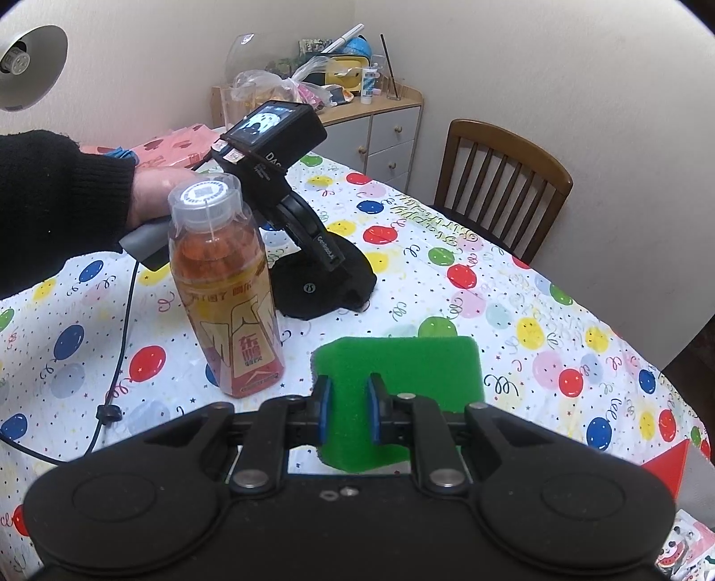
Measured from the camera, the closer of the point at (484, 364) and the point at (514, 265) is the point at (484, 364).
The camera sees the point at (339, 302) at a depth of 35.7 centimetres.
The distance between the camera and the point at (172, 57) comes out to 58.1 centimetres.
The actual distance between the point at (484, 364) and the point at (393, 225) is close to 24.6 centimetres.
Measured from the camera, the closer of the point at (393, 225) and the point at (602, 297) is the point at (393, 225).
